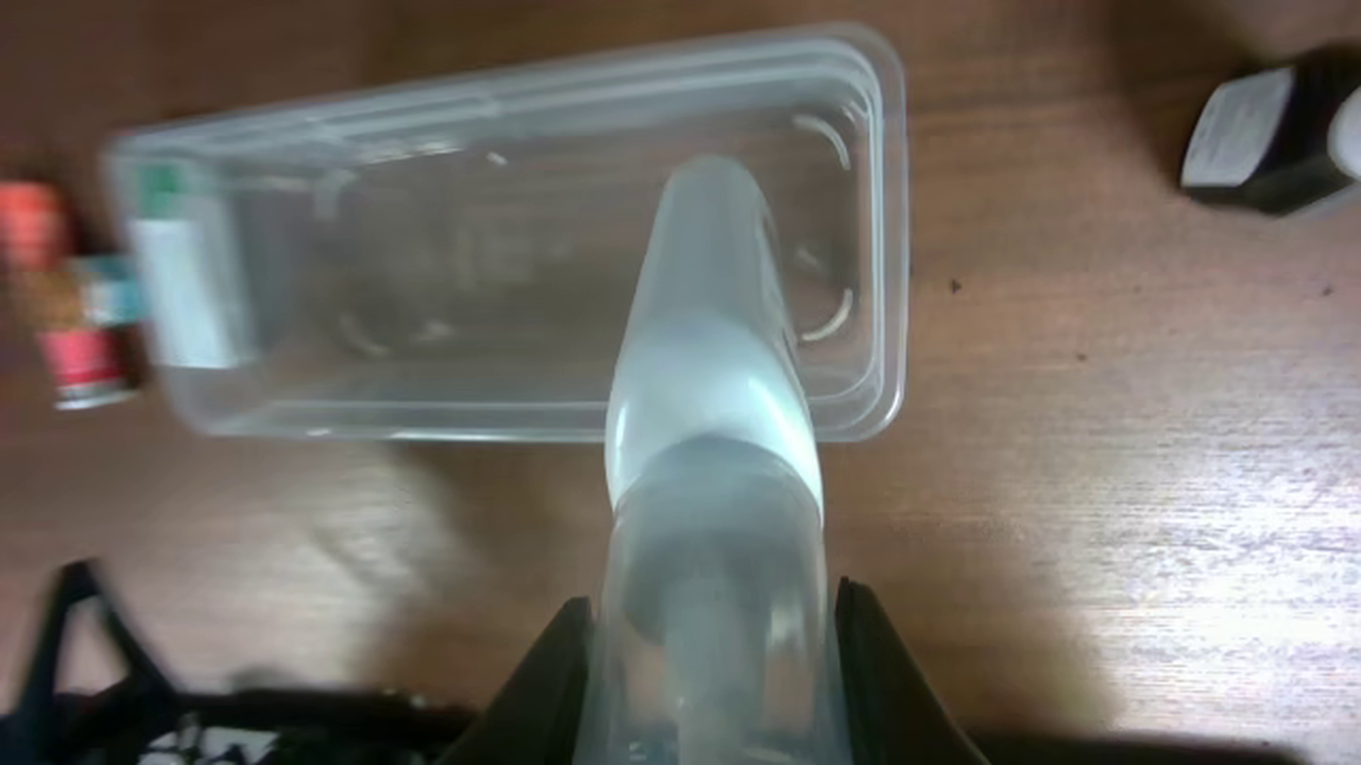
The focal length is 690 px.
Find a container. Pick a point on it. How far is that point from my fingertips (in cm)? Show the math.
Where the fingertips would meet: at (672, 633), depth ≈ 9.5 cm
Container: at (390, 234), depth ≈ 38.4 cm
Ahead = object depth − fingertip depth = 38.4 − 9.5 = 28.9 cm
Right of the fingertips ≈ -15.8 cm
Down from the fingertips ≈ -11.6 cm
Straight-line distance = √(ahead² + right² + down²) = √(28.9² + (-15.8)² + (-11.6)²) = 34.9 cm
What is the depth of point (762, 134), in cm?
31.7
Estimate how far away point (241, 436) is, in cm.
45.7
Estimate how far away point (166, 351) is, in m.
0.420
